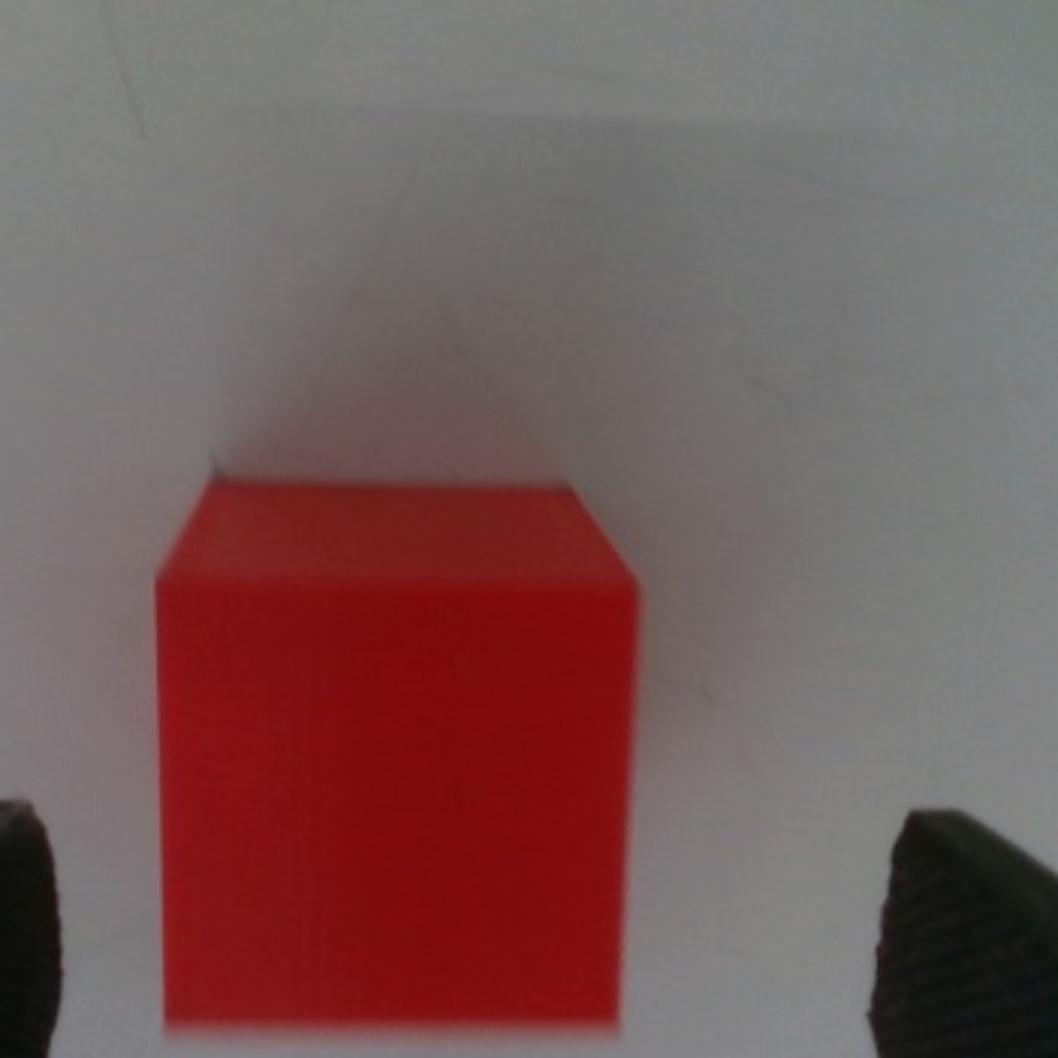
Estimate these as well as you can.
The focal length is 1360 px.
Q1. will need to grip the red cube, how wide is it
A1. ~5.2 cm

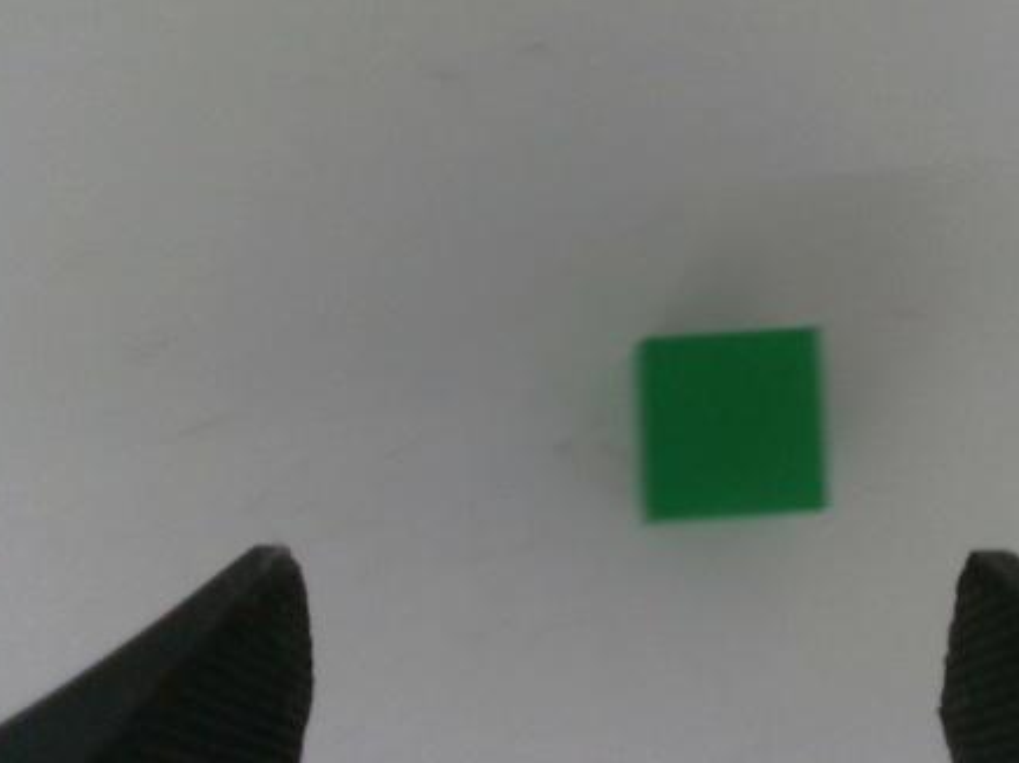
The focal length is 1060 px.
Q2. will need to grip the green cube, how wide is it
A2. ~5.6 cm

